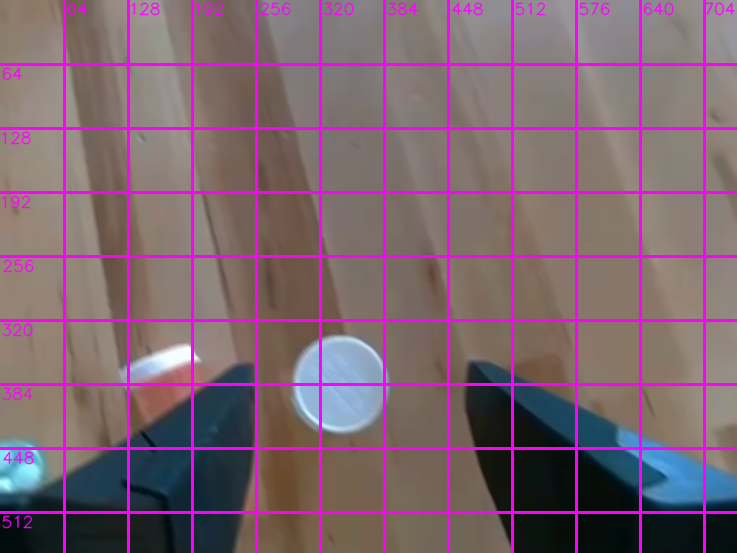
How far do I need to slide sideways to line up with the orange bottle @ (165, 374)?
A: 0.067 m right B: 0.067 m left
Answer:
B
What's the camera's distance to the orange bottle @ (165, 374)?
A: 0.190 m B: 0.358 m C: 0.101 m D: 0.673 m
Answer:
A
